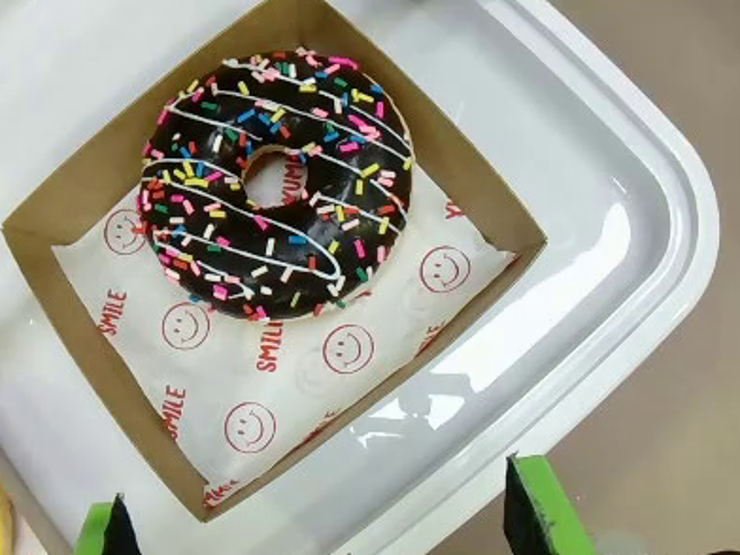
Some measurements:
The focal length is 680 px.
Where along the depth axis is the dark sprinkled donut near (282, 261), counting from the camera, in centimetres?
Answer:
20.9
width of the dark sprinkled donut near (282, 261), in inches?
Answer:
3.5
